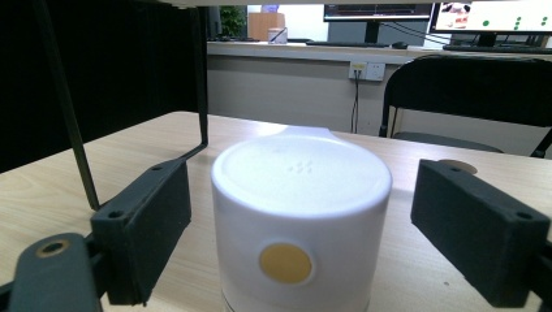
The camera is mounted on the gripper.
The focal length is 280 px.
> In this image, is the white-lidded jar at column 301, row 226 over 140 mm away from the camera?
no
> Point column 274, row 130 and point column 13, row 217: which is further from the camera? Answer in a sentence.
Seen from the camera, of point column 274, row 130 and point column 13, row 217 the further one is point column 274, row 130.
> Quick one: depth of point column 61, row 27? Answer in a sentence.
From where the picture was taken, point column 61, row 27 is about 1105 mm away.
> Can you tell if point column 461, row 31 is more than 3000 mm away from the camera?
no
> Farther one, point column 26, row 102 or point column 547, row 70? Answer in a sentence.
As for point column 26, row 102 and point column 547, row 70, the farther away is point column 26, row 102.
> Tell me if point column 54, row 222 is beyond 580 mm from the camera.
no
